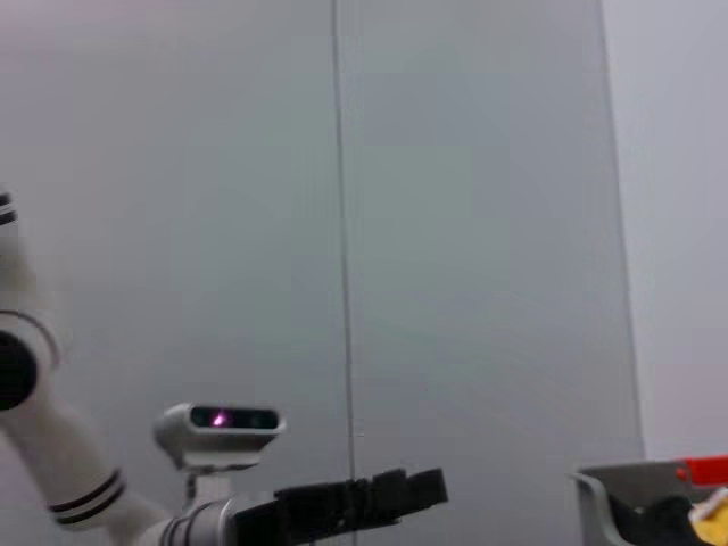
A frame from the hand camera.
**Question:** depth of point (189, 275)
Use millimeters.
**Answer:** 823 mm

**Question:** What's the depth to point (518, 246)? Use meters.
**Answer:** 0.933 m

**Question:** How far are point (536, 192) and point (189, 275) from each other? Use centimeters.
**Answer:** 47.5 cm

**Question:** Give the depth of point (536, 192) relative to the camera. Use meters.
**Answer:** 0.950 m

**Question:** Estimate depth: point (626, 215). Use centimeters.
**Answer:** 96.3 cm

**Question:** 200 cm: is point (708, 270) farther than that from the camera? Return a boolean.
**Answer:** false

